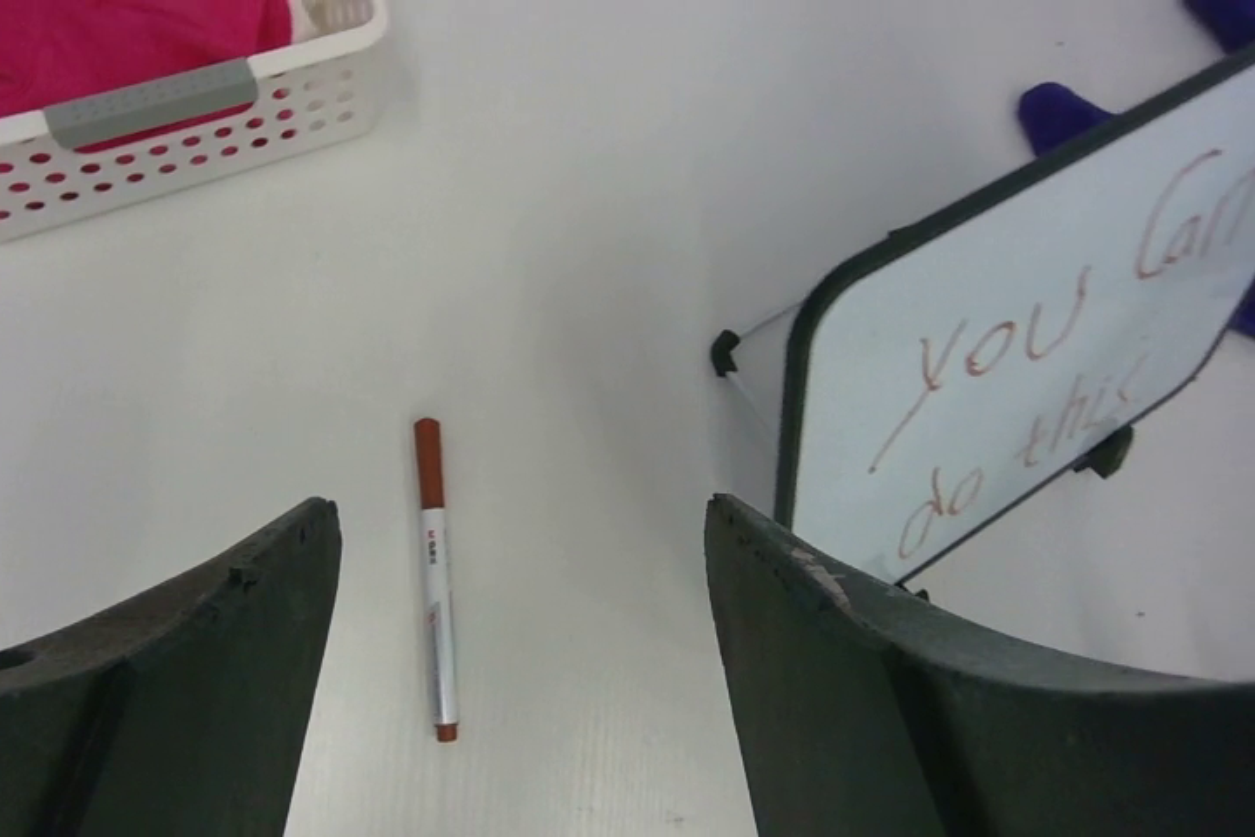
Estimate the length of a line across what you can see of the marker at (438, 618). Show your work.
Physical span: about 14.2 cm
Edges: (426, 419), (447, 742)
Span in pixels = sqrt((447 - 426)^2 + (742 - 419)^2) = 324 px
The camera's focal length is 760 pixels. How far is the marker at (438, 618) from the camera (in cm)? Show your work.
Depth = focal length * physical span / span in pixels = 760 * 14.2 / 324 = 33.3 cm
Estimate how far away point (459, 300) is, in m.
0.381
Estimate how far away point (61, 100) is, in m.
0.312
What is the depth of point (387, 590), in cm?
33.8
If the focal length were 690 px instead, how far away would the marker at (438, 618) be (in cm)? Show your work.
Depth = focal length * physical span / span in pixels = 690 * 14.2 / 324 = 30.2 cm
